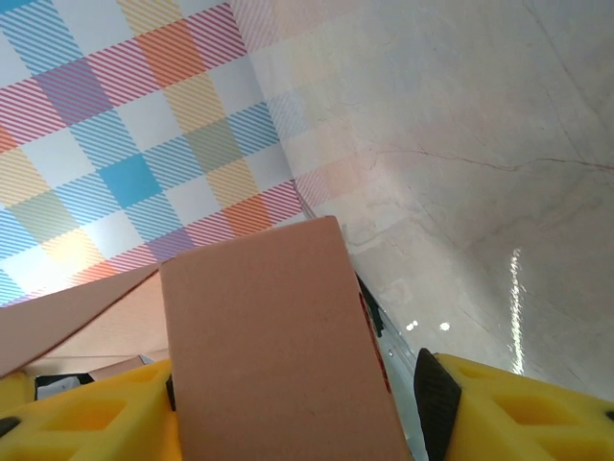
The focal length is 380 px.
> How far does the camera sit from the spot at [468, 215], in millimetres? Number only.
170
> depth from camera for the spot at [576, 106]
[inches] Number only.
3.8
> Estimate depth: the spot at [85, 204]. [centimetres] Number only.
72.3
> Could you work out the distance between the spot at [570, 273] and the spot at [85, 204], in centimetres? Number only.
78.8
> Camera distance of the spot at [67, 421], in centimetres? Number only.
6.5
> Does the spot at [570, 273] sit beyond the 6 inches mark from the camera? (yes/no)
no
